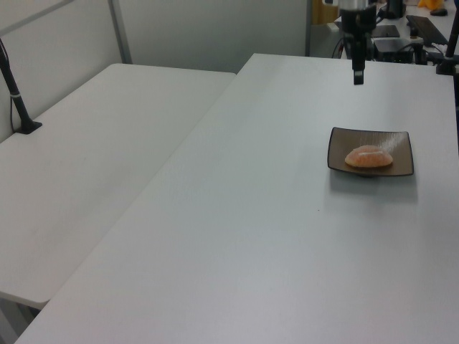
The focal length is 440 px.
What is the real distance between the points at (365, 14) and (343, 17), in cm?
4.8
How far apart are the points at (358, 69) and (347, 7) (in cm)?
13.4
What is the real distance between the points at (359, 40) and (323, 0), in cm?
13.3
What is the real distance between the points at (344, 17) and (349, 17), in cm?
1.5
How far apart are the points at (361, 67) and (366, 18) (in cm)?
10.3
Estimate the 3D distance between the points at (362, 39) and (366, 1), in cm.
8.3
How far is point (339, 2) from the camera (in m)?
0.96
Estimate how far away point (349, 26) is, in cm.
96.7
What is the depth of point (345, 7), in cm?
94.6
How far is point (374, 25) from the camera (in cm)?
96.8
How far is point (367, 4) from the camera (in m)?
0.93
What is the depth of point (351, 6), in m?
0.94
